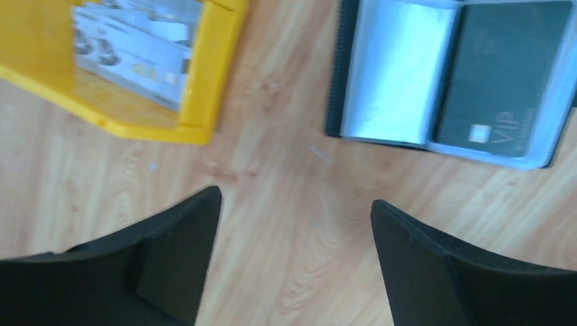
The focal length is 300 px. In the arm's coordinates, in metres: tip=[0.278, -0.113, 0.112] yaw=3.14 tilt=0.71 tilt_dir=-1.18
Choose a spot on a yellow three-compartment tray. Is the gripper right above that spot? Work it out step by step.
Yellow three-compartment tray: pixel (37, 53)
Where the gripper would land: (332, 162)
Gap right in the picture ~ -0.246 m
Gap up in the picture ~ 0.086 m
Picture right, in the arm's axes = (cos(yaw), sin(yaw)) = (cos(3.14), sin(3.14)) = (-1.000, 0.002)
Picture up, in the arm's axes = (-sin(yaw), cos(yaw)) = (-0.002, -1.000)
Move = gap right * picture right + gap up * picture up = -0.246 * (-1.000, 0.002) + 0.086 * (-0.002, -1.000) = (0.246, -0.086) m
New position = tip + move = (0.278, -0.113) + (0.246, -0.086) = (0.524, -0.199) m
Distance to move = sqrt(0.246**2 + (-0.086)**2) = 0.261 m
Lined up (within 0.02 m)? 0.261 >= 0.02, so no
